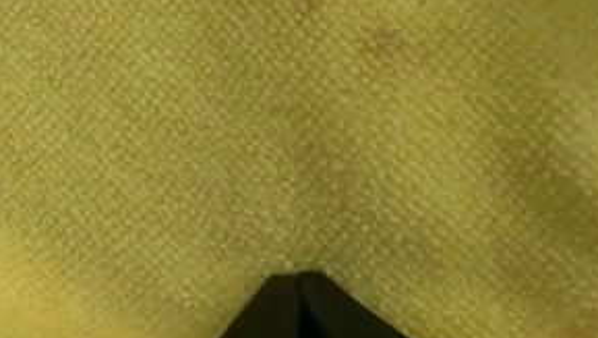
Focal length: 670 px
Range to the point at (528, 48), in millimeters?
About 99 millimeters
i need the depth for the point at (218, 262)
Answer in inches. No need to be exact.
About 4 inches
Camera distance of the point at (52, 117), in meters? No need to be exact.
About 0.11 meters
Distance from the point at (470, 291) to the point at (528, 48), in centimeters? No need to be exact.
About 4 centimeters
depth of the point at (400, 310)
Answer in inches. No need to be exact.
About 4 inches
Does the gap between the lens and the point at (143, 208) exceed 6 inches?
No
